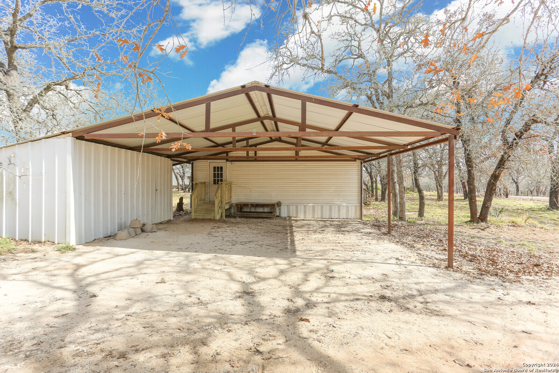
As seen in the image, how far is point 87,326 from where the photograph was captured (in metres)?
2.73

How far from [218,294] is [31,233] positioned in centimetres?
582

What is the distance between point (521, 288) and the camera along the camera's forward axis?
13.1 ft

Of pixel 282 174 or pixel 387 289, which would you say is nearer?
pixel 387 289

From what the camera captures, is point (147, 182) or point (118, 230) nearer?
point (118, 230)

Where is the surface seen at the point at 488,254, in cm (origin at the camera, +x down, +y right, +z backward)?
(162, 497, -591)

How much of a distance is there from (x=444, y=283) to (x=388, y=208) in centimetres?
439

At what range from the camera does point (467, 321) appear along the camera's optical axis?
2953mm

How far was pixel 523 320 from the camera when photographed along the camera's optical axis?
299cm

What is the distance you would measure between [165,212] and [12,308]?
25.8 ft

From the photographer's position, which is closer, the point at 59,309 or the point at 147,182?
the point at 59,309

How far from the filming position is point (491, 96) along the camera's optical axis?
8.41 m

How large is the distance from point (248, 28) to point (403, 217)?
11.3 m

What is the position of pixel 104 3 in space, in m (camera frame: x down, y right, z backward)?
(-5.71, -5.48, -7.75)

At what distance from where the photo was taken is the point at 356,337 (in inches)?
103

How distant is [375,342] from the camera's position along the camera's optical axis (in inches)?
100

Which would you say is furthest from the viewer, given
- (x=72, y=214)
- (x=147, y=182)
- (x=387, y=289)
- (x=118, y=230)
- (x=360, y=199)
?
(x=360, y=199)

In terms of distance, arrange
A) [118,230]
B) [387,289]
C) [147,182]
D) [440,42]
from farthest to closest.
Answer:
[147,182], [118,230], [387,289], [440,42]

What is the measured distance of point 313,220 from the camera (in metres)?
11.5

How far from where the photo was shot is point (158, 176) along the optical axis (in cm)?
1017

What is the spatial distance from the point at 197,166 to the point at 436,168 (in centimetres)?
1303

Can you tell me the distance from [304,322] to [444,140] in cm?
485

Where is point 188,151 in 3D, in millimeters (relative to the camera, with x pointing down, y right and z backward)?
(-1481, -3862, -10562)
